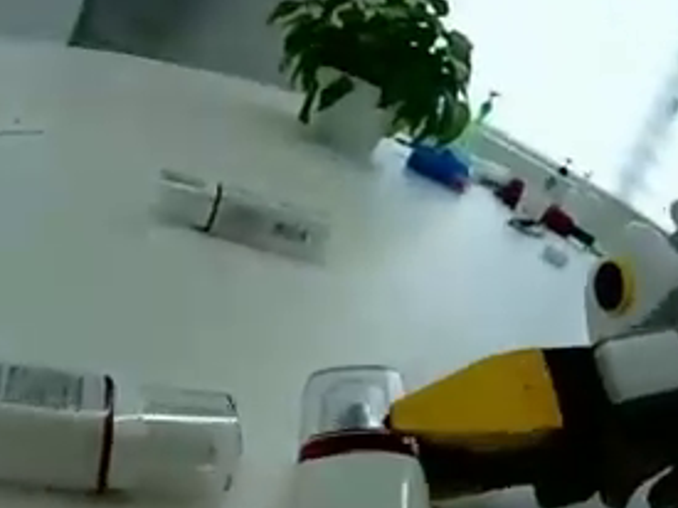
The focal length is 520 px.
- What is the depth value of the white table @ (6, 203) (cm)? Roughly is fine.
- The camera's distance to the white table @ (6, 203) comes out to 27cm.
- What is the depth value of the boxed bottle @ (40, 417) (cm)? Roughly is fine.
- The boxed bottle @ (40, 417) appears at a camera distance of 12cm.
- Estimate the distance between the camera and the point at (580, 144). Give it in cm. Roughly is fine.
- From the lens, the point at (580, 144) is about 212cm away.
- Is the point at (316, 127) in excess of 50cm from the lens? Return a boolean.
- True
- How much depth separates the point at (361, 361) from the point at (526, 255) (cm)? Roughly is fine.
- From the camera, the point at (526, 255) is more distant than the point at (361, 361) by 51cm.
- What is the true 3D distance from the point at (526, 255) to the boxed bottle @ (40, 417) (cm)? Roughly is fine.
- The distance separating the point at (526, 255) and the boxed bottle @ (40, 417) is roughly 77cm.
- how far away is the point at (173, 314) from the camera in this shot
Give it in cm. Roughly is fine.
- The point at (173, 314) appears at a camera distance of 24cm.
